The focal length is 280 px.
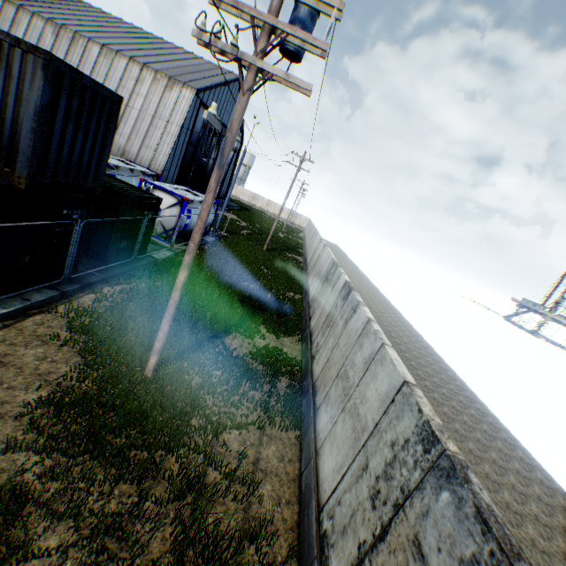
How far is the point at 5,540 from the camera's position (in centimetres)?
375

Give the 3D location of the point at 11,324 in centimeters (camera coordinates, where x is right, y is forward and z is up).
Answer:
(-674, 704, -102)

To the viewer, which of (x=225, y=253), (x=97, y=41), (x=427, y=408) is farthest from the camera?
(x=97, y=41)

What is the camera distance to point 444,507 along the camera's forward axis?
2.74 m

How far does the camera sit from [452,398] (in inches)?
568

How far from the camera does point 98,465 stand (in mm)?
5000

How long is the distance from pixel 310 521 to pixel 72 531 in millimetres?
3728

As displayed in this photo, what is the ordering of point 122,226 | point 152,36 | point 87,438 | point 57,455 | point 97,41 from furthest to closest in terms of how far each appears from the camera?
point 152,36, point 97,41, point 122,226, point 87,438, point 57,455

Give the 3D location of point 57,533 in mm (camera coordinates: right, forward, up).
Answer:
(-3191, 4012, -3554)

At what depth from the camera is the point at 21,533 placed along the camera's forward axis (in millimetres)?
3865

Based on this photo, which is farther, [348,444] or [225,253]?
[225,253]

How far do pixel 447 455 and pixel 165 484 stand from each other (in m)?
4.85

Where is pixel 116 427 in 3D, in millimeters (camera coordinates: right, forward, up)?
(-3295, 5594, -2858)

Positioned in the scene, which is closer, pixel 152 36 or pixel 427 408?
pixel 427 408

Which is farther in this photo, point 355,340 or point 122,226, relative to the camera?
point 122,226

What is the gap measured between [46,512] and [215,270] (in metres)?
12.6

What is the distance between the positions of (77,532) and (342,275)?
944 centimetres

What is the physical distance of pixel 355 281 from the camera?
1387 inches

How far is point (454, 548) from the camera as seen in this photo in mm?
2488

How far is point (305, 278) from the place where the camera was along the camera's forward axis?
22.3 metres

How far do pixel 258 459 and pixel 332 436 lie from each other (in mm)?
1930

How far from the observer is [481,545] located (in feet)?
7.52

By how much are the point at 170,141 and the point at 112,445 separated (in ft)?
100
